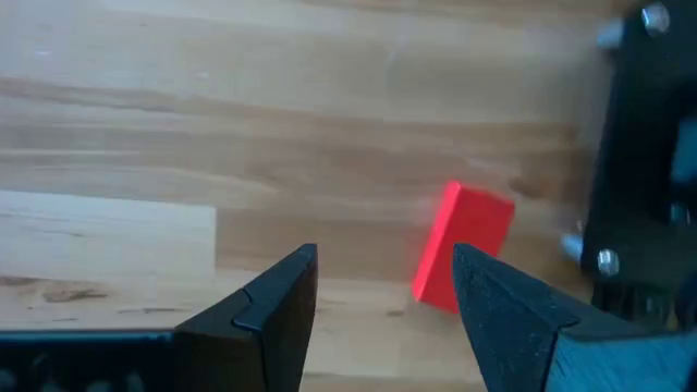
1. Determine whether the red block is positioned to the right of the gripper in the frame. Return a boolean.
true
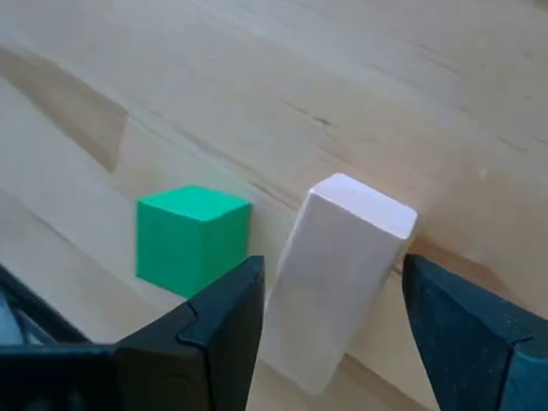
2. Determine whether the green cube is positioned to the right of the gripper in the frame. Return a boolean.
false
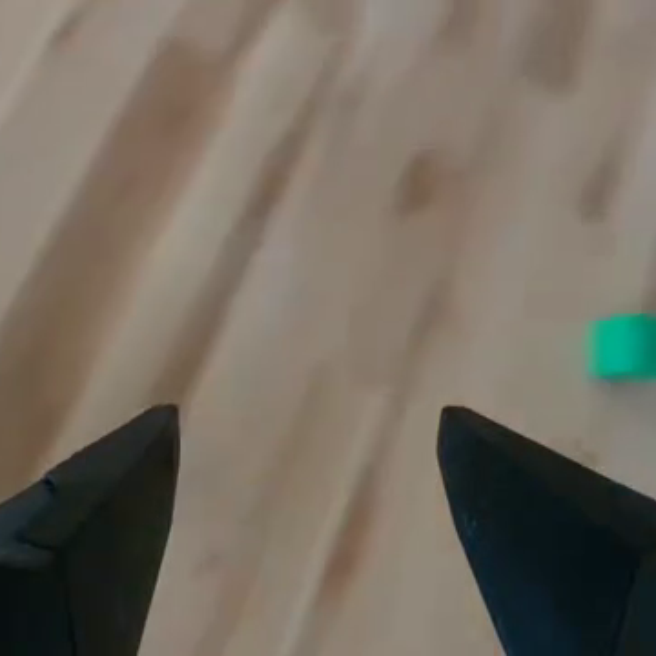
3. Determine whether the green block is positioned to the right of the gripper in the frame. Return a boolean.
true
